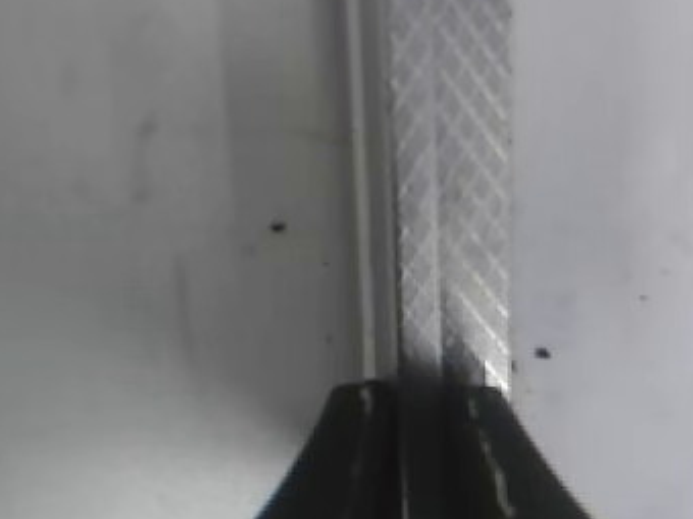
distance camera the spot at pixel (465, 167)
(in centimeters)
12 cm
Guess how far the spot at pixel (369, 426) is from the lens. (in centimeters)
11 cm
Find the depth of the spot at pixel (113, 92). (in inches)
4 in
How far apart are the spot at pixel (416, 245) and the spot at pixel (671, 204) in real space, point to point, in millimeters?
37 mm
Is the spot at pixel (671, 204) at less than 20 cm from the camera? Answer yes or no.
Yes
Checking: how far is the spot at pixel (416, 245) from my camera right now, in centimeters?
12 cm
